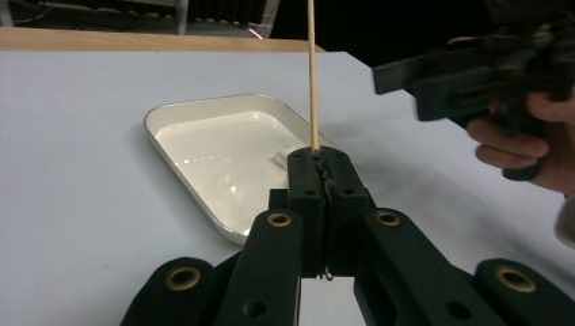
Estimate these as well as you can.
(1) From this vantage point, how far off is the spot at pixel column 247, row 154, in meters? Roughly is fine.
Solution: about 0.27 meters
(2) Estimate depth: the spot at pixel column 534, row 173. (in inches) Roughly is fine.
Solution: about 10 inches
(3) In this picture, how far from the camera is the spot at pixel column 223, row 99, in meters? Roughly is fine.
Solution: about 0.29 meters
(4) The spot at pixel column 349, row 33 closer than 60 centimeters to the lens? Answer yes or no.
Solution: no
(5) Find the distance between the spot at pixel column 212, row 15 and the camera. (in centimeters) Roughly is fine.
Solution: about 219 centimeters
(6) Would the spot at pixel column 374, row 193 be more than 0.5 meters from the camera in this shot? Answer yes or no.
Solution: no
